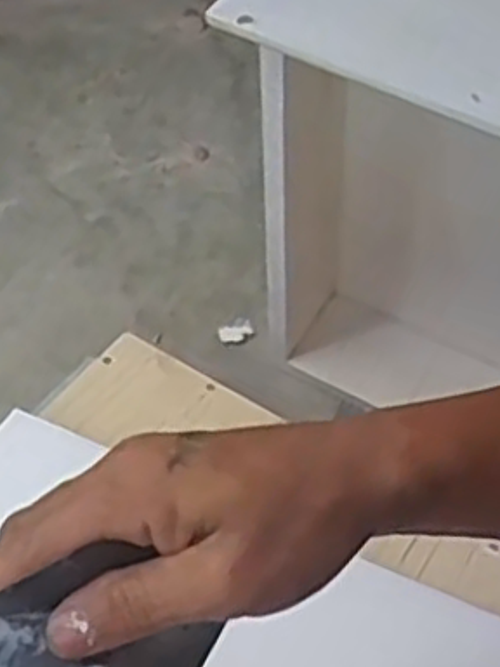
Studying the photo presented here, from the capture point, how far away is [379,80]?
60.9cm

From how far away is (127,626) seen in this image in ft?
1.16

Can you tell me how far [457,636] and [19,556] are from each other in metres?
0.42

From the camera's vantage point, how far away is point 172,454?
0.35 m

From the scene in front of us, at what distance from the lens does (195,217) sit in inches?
46.16

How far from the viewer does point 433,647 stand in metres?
0.69

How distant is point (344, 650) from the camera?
27.20 inches

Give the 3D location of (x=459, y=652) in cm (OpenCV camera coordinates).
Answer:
(14.3, 21.6, 69.5)

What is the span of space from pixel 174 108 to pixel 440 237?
45.6cm

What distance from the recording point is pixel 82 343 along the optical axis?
105.9 centimetres

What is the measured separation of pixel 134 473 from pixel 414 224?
0.64 meters

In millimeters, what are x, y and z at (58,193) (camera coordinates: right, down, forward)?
(-218, -161, 1190)

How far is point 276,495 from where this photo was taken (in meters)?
0.35

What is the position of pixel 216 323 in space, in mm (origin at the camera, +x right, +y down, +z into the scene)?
(-35, -11, 1092)

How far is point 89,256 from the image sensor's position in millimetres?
1132
